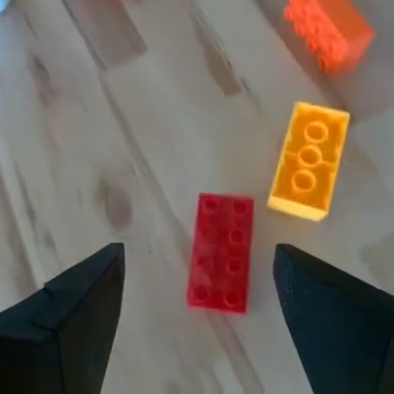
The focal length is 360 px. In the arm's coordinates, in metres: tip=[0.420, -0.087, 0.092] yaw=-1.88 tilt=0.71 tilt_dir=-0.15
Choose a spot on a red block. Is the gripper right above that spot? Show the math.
Red block: at (220, 251)
Where the gripper would land: (215, 289)
Error right in the image ≈ 0.004 m
Error up in the image ≈ 0.020 m
Image right, in the arm's axes = (cos(yaw), sin(yaw)) = (cos(-1.88), sin(-1.88)) = (-0.304, -0.953)
Image up, in the arm's axes = (-sin(yaw), cos(yaw)) = (0.953, -0.304)
Move = error right · image right + error up · image up = 0.004 · (-0.304, -0.953) + 0.020 · (0.953, -0.304) = (0.018, -0.010) m
Target = tip + move = (0.420, -0.087) + (0.018, -0.010) = (0.438, -0.097) m
Length of the move = √(0.018² + (-0.010)²) = 0.021 m
Lined up (within 0.02 m)? 0.021 ≥ 0.02, so no
